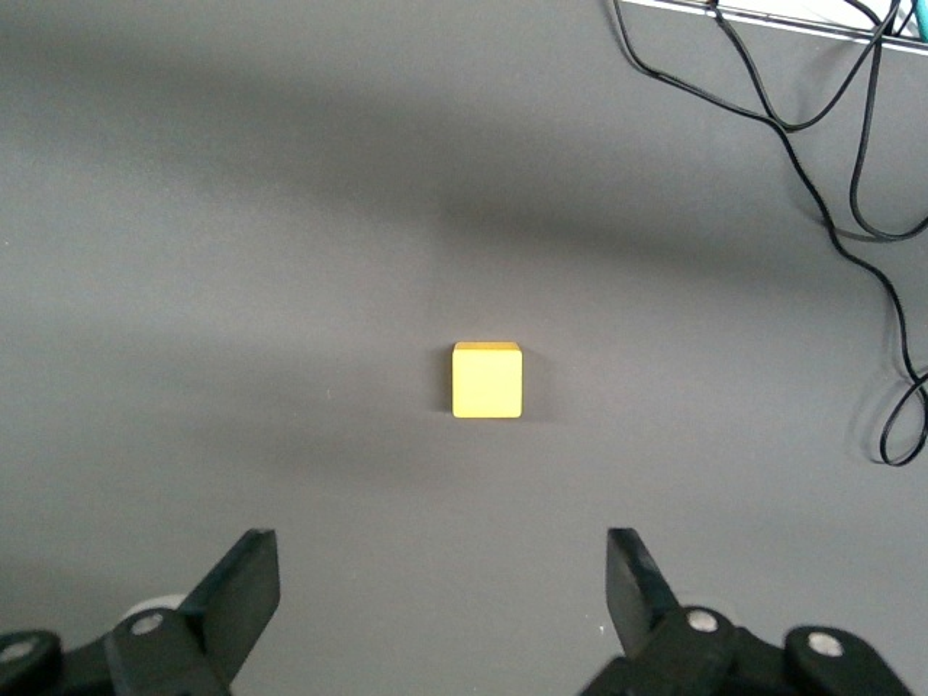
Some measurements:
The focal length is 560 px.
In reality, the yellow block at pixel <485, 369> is 2 inches wide.
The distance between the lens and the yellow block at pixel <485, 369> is 16 inches.
